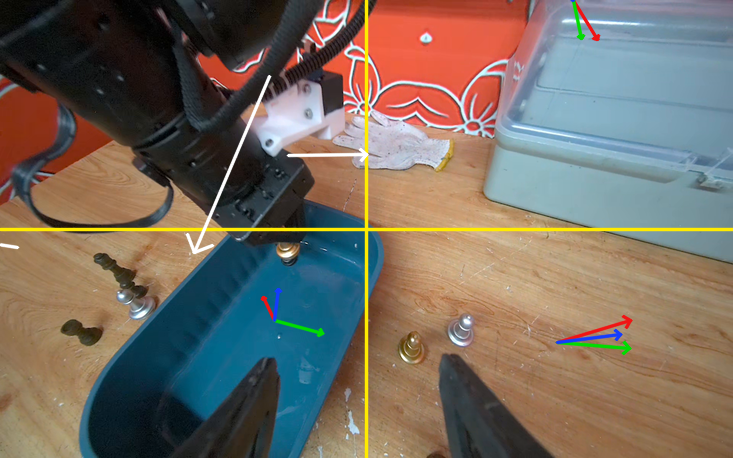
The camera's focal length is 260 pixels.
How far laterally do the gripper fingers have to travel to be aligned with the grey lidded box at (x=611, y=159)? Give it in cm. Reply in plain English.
Roughly 25.1 cm to the right for the grey lidded box at (x=611, y=159).
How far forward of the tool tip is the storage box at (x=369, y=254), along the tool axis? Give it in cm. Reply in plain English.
18.2 cm.
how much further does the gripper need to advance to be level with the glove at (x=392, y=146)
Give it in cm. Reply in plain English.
I'd say 41.3 cm.
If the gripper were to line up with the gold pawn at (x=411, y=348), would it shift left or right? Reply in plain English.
Confirmed: right.
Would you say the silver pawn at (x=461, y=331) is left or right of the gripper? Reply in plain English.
My answer: right.
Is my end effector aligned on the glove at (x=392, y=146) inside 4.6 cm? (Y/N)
N.
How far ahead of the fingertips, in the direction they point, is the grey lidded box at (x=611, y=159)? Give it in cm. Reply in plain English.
Estimated 19.6 cm.
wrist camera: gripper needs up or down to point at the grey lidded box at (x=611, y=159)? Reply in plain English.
Needs to go up.
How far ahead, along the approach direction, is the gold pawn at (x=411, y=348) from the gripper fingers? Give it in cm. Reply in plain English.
Looks like 10.4 cm.
